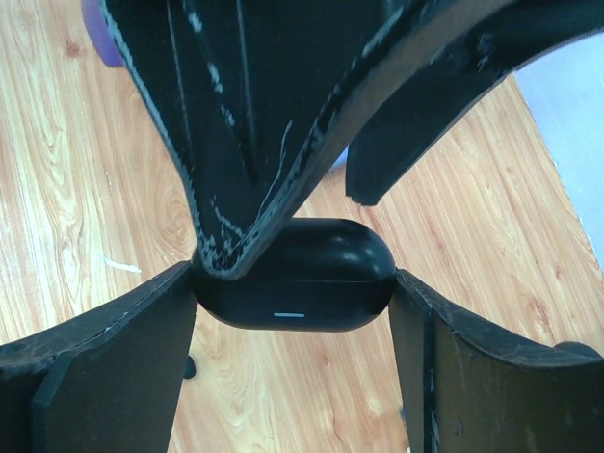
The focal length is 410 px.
Query: So how far away from us is pixel (319, 260) in this picture? No need to be exact. Write numbers in words.
Result: Twelve centimetres
Query: Estimate depth: pixel (424, 132). No need to be exact. Write numbers in words.
Result: Sixteen centimetres
Query: Compute the depth of pixel (549, 352) in camera coordinates. No need to be exact. Write numbers in words.
Result: Seven centimetres
